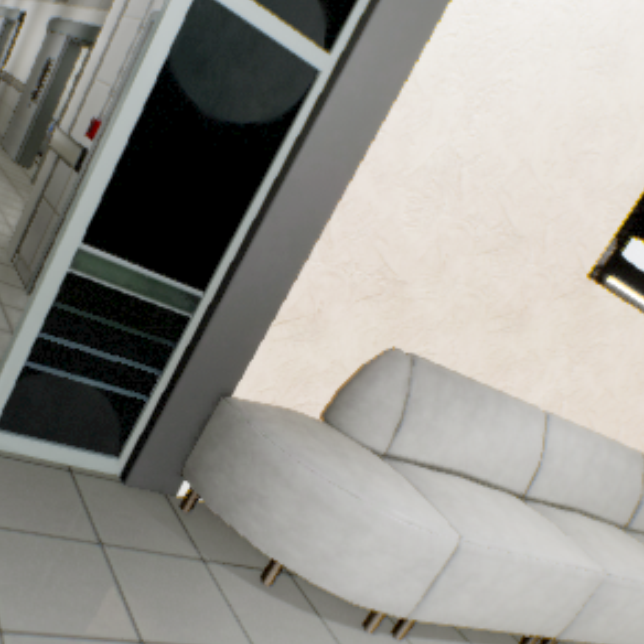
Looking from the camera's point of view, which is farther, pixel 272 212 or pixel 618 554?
pixel 618 554

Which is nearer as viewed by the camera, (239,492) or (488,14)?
(239,492)

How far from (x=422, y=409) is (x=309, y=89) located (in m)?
1.63

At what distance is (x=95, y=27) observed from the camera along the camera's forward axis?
954 centimetres

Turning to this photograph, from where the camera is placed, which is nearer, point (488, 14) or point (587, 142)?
point (488, 14)

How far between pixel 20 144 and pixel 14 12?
17.4 ft

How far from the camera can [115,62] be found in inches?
200

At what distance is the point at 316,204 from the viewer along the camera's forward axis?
3.09 m

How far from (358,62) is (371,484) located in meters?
1.71

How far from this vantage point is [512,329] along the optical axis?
415 cm

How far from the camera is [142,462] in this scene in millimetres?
3141

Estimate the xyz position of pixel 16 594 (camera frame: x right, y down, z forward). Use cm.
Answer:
(-98, 87, 209)

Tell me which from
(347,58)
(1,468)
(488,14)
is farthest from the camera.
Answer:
(488,14)

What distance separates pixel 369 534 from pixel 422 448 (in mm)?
850

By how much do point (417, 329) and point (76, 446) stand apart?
5.95 ft

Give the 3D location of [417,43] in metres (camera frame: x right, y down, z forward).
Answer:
(0.35, -1.13, 3.04)

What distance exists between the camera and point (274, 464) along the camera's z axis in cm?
295

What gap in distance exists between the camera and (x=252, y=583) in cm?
299

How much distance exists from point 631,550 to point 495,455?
112cm

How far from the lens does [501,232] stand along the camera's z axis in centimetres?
379

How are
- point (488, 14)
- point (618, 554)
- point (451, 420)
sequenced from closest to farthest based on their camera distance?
point (488, 14), point (451, 420), point (618, 554)

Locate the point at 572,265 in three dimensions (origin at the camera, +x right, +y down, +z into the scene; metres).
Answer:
(1.30, -0.30, 4.18)

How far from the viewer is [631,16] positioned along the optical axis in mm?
3645
